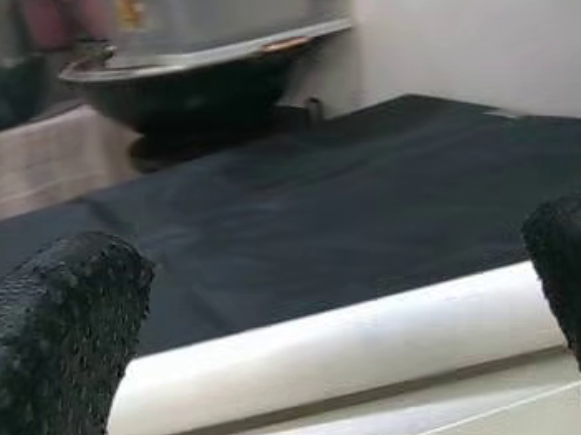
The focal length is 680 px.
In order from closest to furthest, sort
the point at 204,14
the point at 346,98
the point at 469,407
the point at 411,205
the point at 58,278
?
1. the point at 58,278
2. the point at 469,407
3. the point at 411,205
4. the point at 204,14
5. the point at 346,98

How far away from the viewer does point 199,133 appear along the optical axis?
0.878 m

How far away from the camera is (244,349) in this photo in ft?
0.850

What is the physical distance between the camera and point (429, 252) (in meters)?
0.448

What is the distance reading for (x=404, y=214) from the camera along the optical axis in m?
0.509

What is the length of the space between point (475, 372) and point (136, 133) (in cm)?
71.0

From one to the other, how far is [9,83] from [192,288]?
2.496 ft

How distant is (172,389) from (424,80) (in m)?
0.659

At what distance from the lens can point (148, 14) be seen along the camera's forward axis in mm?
840

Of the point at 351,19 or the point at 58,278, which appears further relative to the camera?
the point at 351,19

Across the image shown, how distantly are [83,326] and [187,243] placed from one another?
436 mm

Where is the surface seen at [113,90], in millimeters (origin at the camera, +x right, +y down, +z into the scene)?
(-223, -160, 831)

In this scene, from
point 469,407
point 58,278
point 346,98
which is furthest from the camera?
point 346,98

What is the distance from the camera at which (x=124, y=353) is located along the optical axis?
96 mm

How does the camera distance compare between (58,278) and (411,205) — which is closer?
(58,278)

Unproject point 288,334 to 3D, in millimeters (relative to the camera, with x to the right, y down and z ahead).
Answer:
(-1, 46, 262)

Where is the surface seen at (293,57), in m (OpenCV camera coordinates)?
(0.004, -0.212, 0.872)

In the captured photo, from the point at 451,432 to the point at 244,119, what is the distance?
2.269ft

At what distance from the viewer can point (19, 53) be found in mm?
1065

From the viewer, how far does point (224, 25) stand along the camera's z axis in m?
0.806

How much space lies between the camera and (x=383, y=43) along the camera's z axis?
87.1 centimetres

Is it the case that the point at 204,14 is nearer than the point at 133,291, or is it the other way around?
the point at 133,291

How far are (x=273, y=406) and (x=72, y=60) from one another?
1.011m
